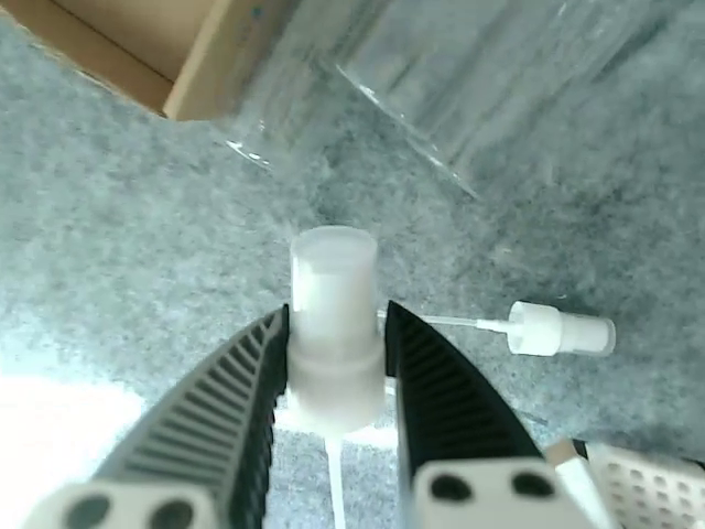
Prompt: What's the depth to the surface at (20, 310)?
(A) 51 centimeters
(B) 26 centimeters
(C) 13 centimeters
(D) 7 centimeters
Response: (B)

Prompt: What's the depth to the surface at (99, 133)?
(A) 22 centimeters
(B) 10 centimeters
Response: (A)

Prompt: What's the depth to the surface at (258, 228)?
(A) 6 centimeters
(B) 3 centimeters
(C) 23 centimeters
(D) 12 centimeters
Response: (C)

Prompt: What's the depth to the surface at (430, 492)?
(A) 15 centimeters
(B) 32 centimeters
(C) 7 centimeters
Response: (C)

